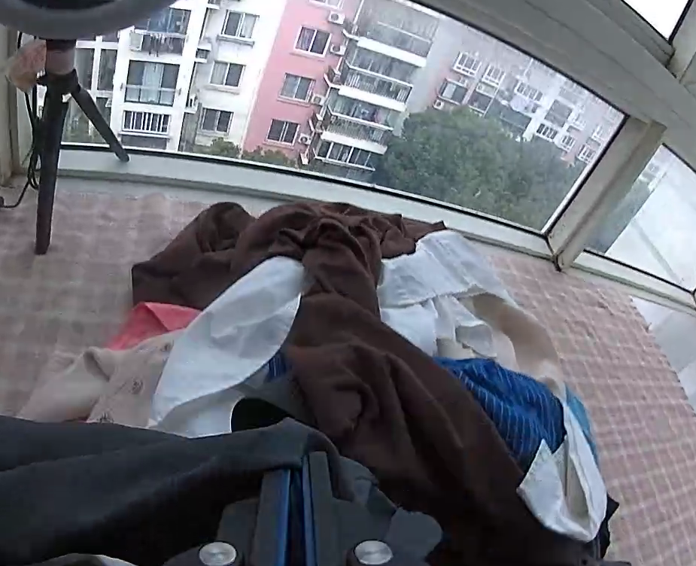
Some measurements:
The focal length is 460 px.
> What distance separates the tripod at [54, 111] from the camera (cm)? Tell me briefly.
The z-distance from the camera to the tripod at [54, 111] is 34.6 cm.
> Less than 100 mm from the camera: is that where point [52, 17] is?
no
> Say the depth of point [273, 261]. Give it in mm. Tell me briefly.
In this image, the depth of point [273, 261] is roughly 364 mm.
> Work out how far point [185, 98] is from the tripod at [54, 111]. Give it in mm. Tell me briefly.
As the crow flies, point [185, 98] to the tripod at [54, 111] is 179 mm.
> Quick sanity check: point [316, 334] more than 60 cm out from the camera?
no
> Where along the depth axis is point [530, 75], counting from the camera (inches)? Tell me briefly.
Point [530, 75] lies at roughly 21.7 in from the camera.
